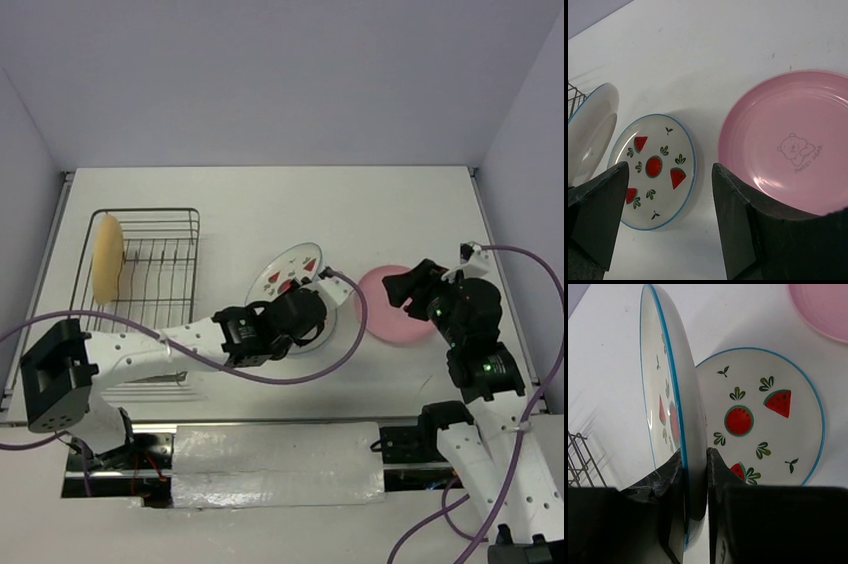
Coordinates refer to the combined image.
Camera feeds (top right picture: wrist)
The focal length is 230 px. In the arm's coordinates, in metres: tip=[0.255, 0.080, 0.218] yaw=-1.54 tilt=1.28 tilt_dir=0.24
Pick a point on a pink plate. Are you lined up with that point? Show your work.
Pink plate: at (795, 134)
Going straight down, the gripper lands at: (761, 195)
Gap right in the image ≈ 0.053 m
Gap up in the image ≈ 0.075 m
Image right, in the arm's axes = (cos(yaw), sin(yaw)) = (cos(-1.54), sin(-1.54)) = (0.031, -1.000)
Image up, in the arm's axes = (-sin(yaw), cos(yaw)) = (1.000, 0.031)
Move = gap right · image right + gap up · image up = 0.053 · (0.031, -1.000) + 0.075 · (1.000, 0.031) = (0.077, -0.051) m
Target = tip + move = (0.255, 0.080) + (0.077, -0.051) = (0.332, 0.029) m
Distance to move = √(0.077² + (-0.051)²) = 0.092 m
Lined up (within 0.02 m)? 0.092 ≥ 0.02, so no
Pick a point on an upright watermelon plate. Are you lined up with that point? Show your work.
Upright watermelon plate: at (580, 146)
Going straight down, the gripper lands at: (761, 195)
Gap right in the image ≈ -0.137 m
Gap up in the image ≈ 0.044 m
Image right, in the arm's axes = (cos(yaw), sin(yaw)) = (cos(-1.54), sin(-1.54)) = (0.031, -1.000)
Image up, in the arm's axes = (-sin(yaw), cos(yaw)) = (1.000, 0.031)
Move = gap right · image right + gap up · image up = -0.137 · (0.031, -1.000) + 0.044 · (1.000, 0.031) = (0.040, 0.138) m
Target = tip + move = (0.255, 0.080) + (0.040, 0.138) = (0.295, 0.218) m
Distance to move = √(0.040² + 0.138²) = 0.144 m
Lined up (within 0.02 m)? 0.144 ≥ 0.02, so no
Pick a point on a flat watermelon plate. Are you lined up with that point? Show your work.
Flat watermelon plate: at (653, 166)
Going straight down, the gripper lands at: (761, 195)
Gap right in the image ≈ -0.183 m
Gap up in the image ≈ 0.060 m
Image right, in the arm's axes = (cos(yaw), sin(yaw)) = (cos(-1.54), sin(-1.54)) = (0.031, -1.000)
Image up, in the arm's axes = (-sin(yaw), cos(yaw)) = (1.000, 0.031)
Move = gap right · image right + gap up · image up = -0.183 · (0.031, -1.000) + 0.060 · (1.000, 0.031) = (0.054, 0.185) m
Target = tip + move = (0.255, 0.080) + (0.054, 0.185) = (0.309, 0.265) m
Distance to move = √(0.054² + 0.185²) = 0.193 m
Lined up (within 0.02 m)? 0.193 ≥ 0.02, so no
